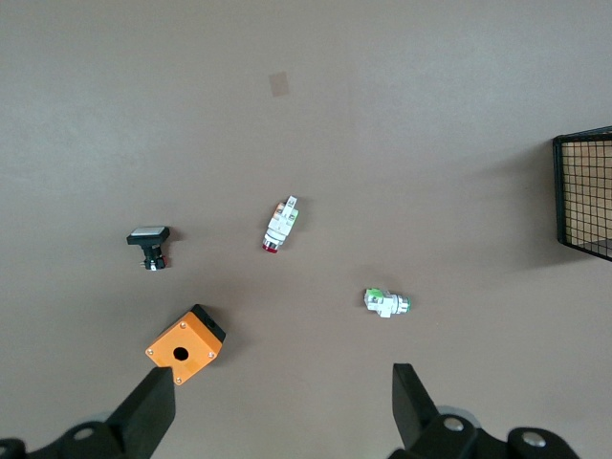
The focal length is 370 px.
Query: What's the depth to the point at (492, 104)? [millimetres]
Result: approx. 507mm
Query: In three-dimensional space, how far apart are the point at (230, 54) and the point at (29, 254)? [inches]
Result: approx. 16.6in
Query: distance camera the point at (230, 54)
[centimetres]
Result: approx. 49.3cm
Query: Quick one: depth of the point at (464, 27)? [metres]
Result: approx. 0.486m
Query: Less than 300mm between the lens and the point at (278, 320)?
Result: no
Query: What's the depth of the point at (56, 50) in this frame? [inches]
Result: approx. 19.4in
